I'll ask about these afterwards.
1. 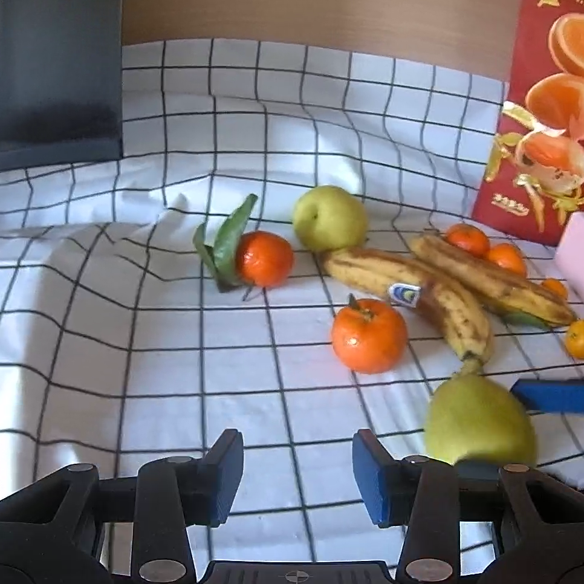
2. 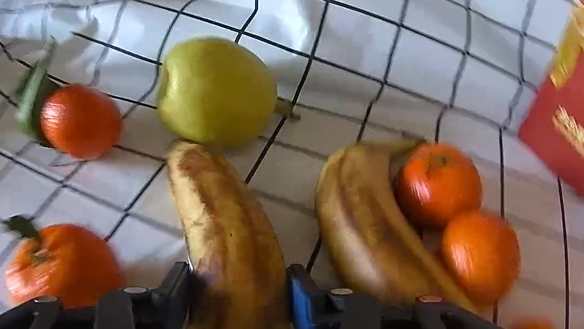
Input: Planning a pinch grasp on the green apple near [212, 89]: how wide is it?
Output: 6.0 centimeters
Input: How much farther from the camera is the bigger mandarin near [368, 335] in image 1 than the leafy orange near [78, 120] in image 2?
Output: 6.0 centimeters
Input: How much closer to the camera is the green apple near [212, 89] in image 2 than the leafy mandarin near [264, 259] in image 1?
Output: 11.7 centimeters
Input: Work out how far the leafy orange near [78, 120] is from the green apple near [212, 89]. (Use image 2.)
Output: 7.3 centimeters
